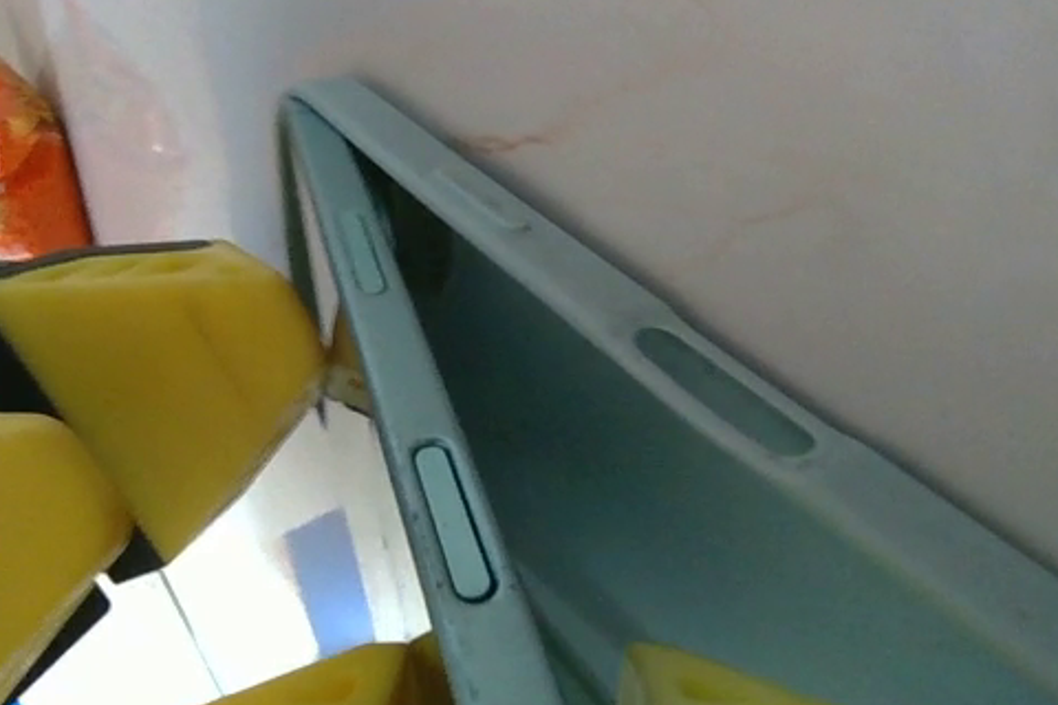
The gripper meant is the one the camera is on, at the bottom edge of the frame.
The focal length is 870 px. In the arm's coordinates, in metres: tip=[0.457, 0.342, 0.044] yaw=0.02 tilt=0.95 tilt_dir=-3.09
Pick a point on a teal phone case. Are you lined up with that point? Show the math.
Teal phone case: at (691, 487)
Going straight down, the gripper lands at: (708, 583)
Gap right in the image ≈ -0.003 m
Gap up in the image ≈ 0.014 m
Image right, in the arm's axes = (cos(yaw), sin(yaw)) = (cos(0.02), sin(0.02)) = (1.000, 0.020)
Image up, in the arm's axes = (-sin(yaw), cos(yaw)) = (-0.020, 1.000)
Move = gap right × image right + gap up × image up = -0.003 × (1.000, 0.020) + 0.014 × (-0.020, 1.000) = (-0.003, 0.014) m
Target = tip + move = (0.457, 0.342) + (-0.003, 0.014) = (0.454, 0.356) m
Distance to move = √((-0.003)² + 0.014²) = 0.014 m
Lined up (within 0.02 m)? 0.014 < 0.02, so yes
